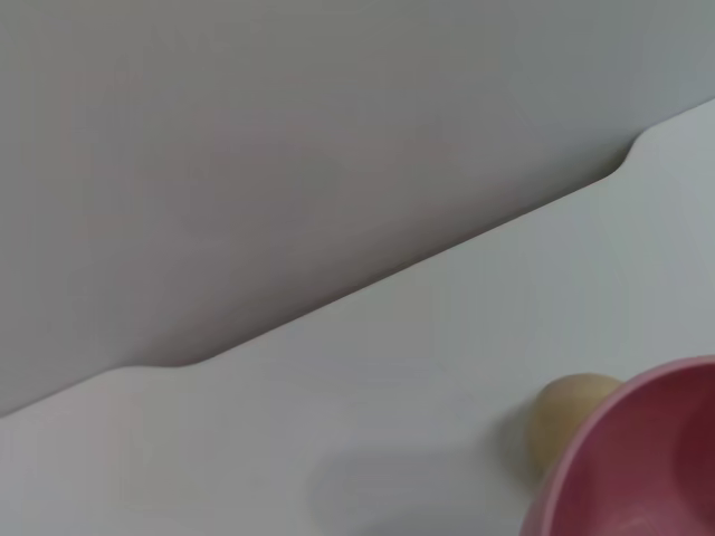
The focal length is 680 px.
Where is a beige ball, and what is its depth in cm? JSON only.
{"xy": [561, 417], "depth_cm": 32.2}
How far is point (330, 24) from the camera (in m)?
0.32
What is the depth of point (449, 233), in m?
0.49
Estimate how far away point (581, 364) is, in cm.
38.6
